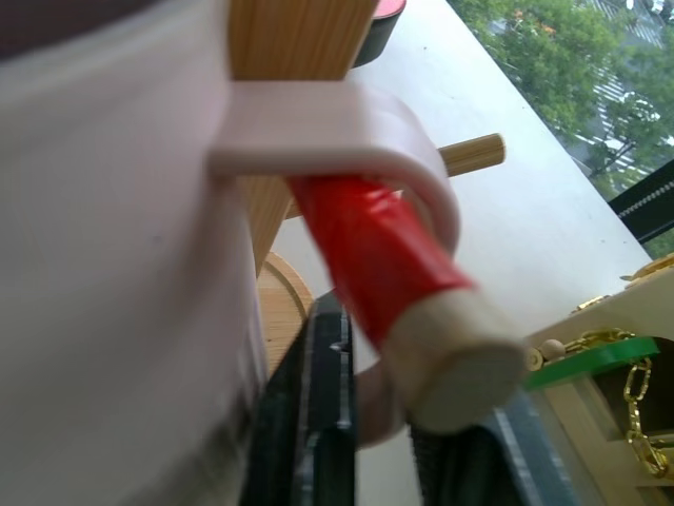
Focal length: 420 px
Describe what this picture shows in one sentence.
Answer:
A close-up view from a gripper shows a white mug with wooden pegs by its handle, one wrapped in red, on a white surface beside a window overlooking trees and a street.
Compute the depth of the surface at [404, 245] in camera coordinates. Report lengths in inches. Format: JSON
Answer:
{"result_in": 2.1}
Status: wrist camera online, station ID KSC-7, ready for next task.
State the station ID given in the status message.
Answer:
KSC-7
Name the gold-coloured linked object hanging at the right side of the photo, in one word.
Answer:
Chain
Estimate how far from the lens the red-taped peg at [379, 253] is. Report lengths in inches. Format: JSON
Answer:
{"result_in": 2.1}
Could you estimate how far the surface at [204, 49] is from the camera? Report lengths in inches. Format: JSON
Answer:
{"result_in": 2.6}
what is distance of the surface at [493, 102] to the camera
Report lengths in inches. Format: JSON
Answer:
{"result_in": 17.5}
